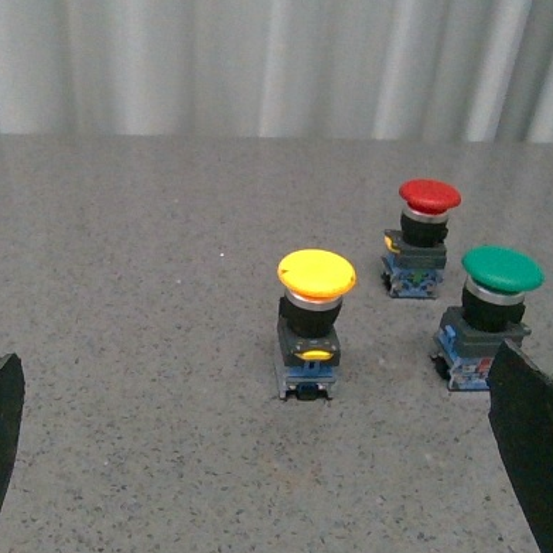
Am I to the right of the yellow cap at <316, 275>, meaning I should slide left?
No.
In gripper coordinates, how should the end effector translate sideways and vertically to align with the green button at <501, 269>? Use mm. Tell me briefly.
The gripper should go 145 mm right and 80 mm down.
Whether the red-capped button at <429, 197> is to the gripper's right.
Yes.
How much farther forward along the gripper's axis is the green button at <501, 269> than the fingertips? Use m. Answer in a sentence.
The green button at <501, 269> lies ahead of the gripper tips, along the gripper axis, by 0.161 m.
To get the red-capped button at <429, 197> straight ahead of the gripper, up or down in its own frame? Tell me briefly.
It's down.
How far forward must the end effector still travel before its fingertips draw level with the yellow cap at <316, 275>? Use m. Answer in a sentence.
To be level with the yellow cap at <316, 275>, the gripper must still advance 0.156 m.
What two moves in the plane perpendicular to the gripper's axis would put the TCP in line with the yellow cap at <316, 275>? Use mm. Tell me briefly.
It's 51 mm right and 80 mm down.
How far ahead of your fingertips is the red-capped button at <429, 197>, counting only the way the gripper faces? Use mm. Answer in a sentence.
To be level with the red-capped button at <429, 197>, the gripper must still advance 247 mm.
